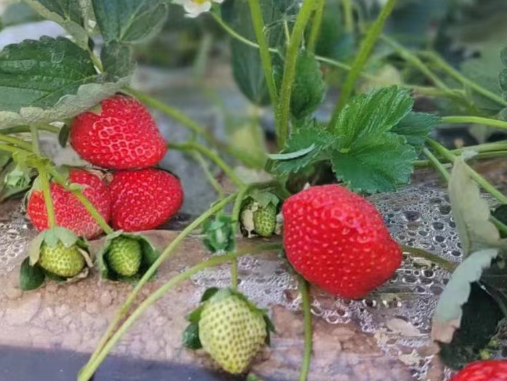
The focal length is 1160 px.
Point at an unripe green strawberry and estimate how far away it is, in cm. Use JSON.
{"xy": [231, 331], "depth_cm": 34.2}
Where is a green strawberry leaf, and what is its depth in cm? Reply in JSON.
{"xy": [23, 85], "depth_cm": 38.0}
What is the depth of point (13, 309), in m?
0.378
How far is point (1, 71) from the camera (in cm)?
37.8
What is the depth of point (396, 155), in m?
0.368
